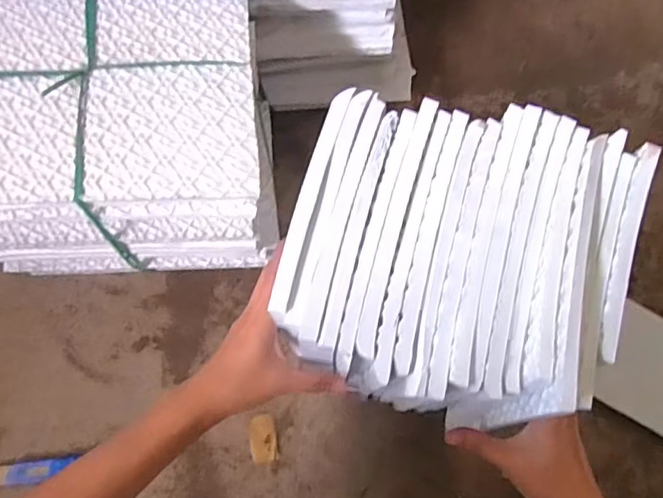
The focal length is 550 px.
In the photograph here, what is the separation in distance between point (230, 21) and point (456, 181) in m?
0.24

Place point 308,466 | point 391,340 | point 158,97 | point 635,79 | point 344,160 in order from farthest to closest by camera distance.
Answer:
point 635,79
point 308,466
point 158,97
point 344,160
point 391,340

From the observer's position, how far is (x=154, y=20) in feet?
1.49

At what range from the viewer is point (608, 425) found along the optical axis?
0.61 metres

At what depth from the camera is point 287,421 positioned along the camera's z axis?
1.930 ft

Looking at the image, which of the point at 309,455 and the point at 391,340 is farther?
the point at 309,455

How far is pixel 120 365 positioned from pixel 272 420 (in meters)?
0.18

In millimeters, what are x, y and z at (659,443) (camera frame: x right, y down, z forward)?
(349, 207, 584)

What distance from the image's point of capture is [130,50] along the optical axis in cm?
44.2

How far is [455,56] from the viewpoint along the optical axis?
2.403 feet

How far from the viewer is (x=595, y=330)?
0.35 m

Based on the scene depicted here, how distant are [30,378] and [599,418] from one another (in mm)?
628

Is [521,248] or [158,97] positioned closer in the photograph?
[521,248]

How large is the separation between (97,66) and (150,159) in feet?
0.30

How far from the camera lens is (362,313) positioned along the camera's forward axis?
1.153 feet

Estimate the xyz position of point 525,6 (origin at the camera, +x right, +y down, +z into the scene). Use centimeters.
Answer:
(26.5, -33.1, 74.9)

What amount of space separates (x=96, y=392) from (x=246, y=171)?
1.110 feet

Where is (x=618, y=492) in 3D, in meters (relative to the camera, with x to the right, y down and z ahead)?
(0.310, 0.263, 0.591)

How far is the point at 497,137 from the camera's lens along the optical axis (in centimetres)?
38.8

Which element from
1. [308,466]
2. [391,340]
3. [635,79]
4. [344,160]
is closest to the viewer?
[391,340]

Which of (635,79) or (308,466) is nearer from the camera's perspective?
(308,466)

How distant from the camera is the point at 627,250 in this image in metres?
0.36

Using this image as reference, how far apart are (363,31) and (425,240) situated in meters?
0.29
